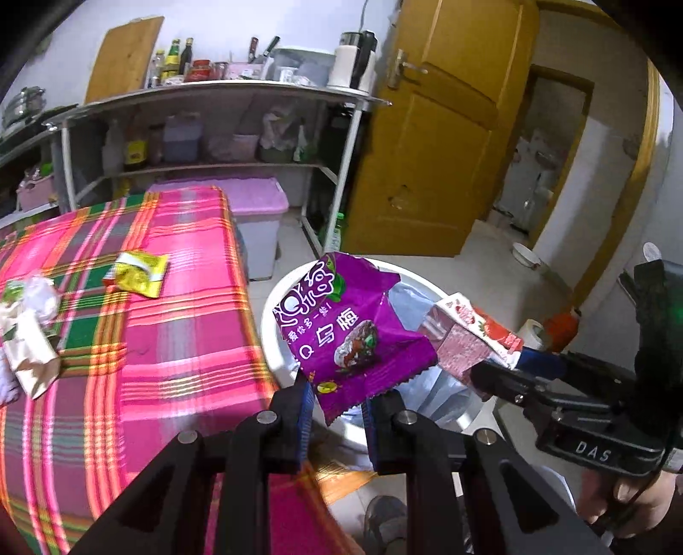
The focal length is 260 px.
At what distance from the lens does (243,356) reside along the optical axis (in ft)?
0.553

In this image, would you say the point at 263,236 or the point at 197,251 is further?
the point at 263,236

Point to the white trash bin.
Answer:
(268, 317)

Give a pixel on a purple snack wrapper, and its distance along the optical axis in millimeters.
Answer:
[350,333], 96 millimeters

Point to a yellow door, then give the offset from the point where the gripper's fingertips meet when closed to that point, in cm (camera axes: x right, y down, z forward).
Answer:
(439, 141), offset (46.0, -74.7, 84.1)

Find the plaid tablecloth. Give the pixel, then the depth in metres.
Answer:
(170,333), 0.165 metres

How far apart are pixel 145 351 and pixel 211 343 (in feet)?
0.173

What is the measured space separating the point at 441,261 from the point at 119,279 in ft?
5.024

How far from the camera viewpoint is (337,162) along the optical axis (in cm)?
97.9

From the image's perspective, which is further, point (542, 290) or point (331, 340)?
point (542, 290)

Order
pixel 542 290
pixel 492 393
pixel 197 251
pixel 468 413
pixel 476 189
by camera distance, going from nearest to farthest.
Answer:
1. pixel 492 393
2. pixel 468 413
3. pixel 197 251
4. pixel 476 189
5. pixel 542 290

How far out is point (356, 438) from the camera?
6.57 inches

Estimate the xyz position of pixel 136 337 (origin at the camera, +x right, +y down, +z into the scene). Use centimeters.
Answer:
(-15.2, 2.9, 15.2)

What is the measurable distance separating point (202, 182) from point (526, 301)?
189.6 centimetres

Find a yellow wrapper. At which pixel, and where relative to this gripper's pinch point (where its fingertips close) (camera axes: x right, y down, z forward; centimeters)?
[139, 273], offset (-17.0, -5.6, 4.6)

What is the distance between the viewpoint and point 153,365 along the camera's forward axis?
142 mm

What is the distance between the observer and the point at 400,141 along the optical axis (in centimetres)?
92.6

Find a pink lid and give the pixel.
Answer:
(255, 208)

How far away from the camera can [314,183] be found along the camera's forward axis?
1.194 metres

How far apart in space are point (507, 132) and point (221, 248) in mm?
1552

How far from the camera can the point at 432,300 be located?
33.4 centimetres

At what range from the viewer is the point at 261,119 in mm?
955

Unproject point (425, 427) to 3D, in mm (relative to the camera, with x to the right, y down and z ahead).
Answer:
(27, 40, 72)
